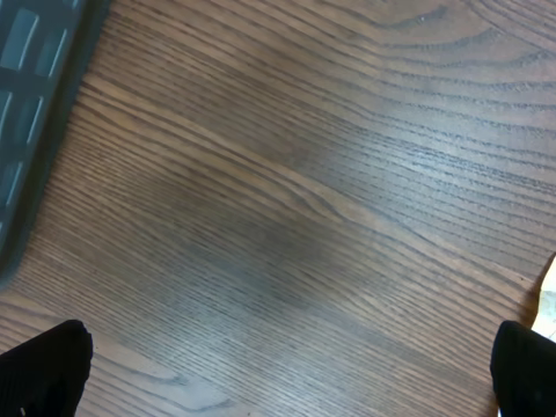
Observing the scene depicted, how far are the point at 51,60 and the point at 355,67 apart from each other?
162 mm

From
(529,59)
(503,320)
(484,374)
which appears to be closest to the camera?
(484,374)

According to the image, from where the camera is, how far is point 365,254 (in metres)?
0.236

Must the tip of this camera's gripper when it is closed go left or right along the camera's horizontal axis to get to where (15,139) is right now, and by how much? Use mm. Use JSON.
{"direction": "left", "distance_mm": 132}

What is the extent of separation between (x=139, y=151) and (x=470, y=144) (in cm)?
20.4

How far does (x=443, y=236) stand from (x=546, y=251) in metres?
0.063

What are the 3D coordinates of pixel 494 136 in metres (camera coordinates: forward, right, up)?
(0.218, 0.128, 0.043)

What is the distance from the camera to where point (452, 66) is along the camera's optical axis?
0.215 meters

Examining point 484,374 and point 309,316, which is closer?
point 484,374

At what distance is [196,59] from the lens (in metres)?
0.230

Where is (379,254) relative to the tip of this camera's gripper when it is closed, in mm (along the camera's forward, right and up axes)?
(140, 62, 5)

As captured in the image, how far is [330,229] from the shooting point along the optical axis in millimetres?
236

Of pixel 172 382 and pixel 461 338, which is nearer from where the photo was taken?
pixel 461 338

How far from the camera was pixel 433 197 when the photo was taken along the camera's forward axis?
0.227m

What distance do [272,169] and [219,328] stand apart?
112mm

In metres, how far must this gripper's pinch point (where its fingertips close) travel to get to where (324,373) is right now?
0.176

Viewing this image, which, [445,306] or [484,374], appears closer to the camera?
[484,374]

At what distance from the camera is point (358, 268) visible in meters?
0.238

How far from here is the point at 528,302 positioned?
23.0cm

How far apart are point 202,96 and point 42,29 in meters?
0.087

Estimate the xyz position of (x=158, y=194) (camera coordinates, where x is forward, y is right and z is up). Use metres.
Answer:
(0.244, -0.077, 0.009)

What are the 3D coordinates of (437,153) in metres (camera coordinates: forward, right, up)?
(0.223, 0.096, 0.033)

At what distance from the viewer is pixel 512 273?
0.749 feet

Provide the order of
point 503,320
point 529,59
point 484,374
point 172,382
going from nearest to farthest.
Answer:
1. point 484,374
2. point 529,59
3. point 503,320
4. point 172,382

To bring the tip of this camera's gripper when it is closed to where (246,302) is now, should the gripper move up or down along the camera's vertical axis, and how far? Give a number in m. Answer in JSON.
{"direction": "down", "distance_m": 0.028}

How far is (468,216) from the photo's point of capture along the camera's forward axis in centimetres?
22.6

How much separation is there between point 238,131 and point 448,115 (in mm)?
127
